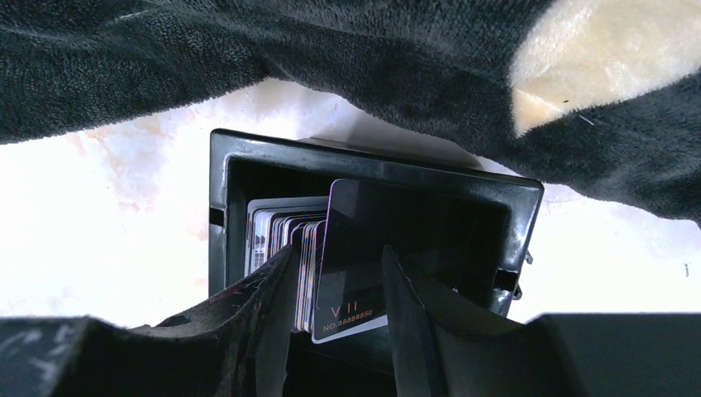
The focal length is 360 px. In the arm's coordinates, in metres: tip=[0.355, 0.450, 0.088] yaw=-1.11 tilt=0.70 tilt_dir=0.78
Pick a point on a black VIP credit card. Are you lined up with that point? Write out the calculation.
Black VIP credit card: at (422, 222)
Spot straight below the gripper: (341, 250)
Gap right in the image ≈ 0.032 m
Gap up in the image ≈ 0.013 m
Image right, in the arm's axes = (cos(yaw), sin(yaw)) = (cos(-1.11), sin(-1.11)) = (0.445, -0.896)
Image up, in the arm's axes = (-sin(yaw), cos(yaw)) = (0.896, 0.445)
Move = gap right · image right + gap up · image up = 0.032 · (0.445, -0.896) + 0.013 · (0.896, 0.445) = (0.026, -0.023) m
New position = tip + move = (0.355, 0.450) + (0.026, -0.023) = (0.381, 0.427) m
Distance to move = √(0.026² + (-0.023)²) = 0.035 m
Lined up (within 0.02 m)? 0.035 ≥ 0.02, so no
